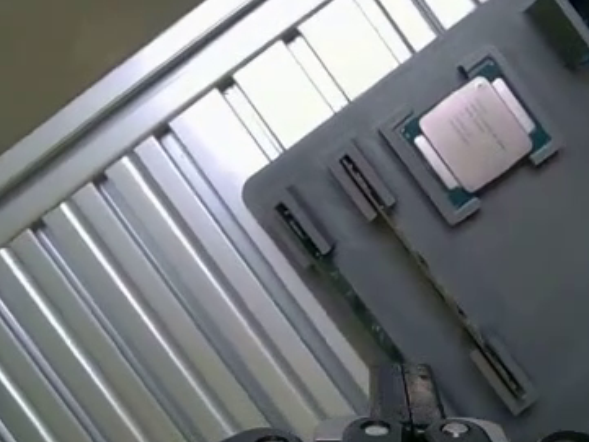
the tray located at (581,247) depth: 11.6 inches.
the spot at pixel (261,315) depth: 12.8 inches.
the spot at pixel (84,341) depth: 13.4 inches.
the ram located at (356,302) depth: 11.8 inches.
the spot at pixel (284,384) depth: 12.9 inches.
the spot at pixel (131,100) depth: 12.9 inches.
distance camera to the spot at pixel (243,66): 12.5 inches.
